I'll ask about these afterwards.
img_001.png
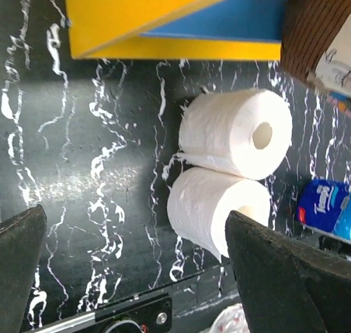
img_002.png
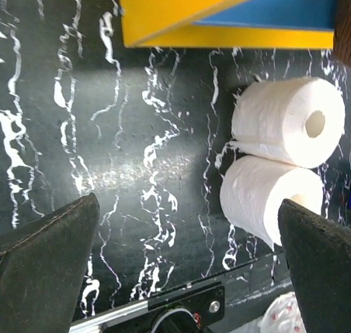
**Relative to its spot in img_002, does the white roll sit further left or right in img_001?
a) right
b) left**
b

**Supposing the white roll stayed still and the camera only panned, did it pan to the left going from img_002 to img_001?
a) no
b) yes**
a

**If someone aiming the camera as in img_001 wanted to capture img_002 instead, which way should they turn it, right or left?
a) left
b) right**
a

